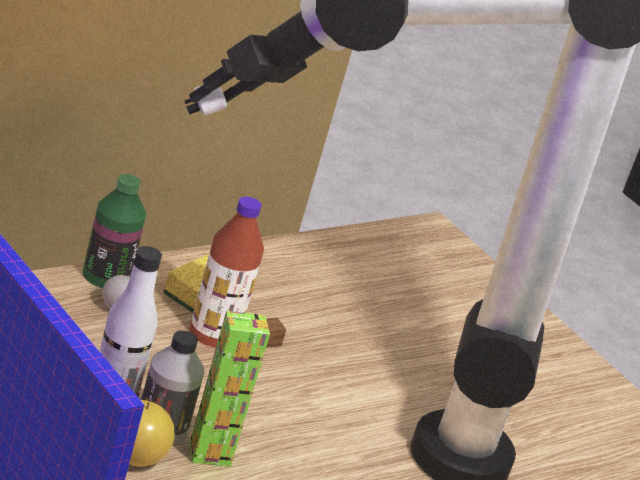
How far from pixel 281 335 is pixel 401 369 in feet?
0.568

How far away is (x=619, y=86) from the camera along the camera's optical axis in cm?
221.5

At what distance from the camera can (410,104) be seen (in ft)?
16.175

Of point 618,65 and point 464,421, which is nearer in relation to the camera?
point 618,65

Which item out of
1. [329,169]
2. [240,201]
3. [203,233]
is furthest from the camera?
[329,169]

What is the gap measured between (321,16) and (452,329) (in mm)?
748

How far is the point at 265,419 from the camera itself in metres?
2.476

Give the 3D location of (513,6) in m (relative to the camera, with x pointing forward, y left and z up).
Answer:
(2.150, -0.212, 0.256)

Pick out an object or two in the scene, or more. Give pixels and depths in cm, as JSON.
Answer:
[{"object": "bottle", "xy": [115, 233], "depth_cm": 259.1}]

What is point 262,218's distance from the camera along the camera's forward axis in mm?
3310

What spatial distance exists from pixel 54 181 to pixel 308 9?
0.905 meters

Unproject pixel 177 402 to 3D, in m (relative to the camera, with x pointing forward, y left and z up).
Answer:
(2.346, 0.171, -0.195)

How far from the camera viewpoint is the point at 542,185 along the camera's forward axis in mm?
2267

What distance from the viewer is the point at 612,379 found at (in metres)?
2.770

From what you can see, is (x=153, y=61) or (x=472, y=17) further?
(x=153, y=61)

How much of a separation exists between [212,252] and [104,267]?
0.568 feet

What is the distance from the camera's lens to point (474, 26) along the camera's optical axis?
5460 mm

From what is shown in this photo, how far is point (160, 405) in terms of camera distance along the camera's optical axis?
7.706ft
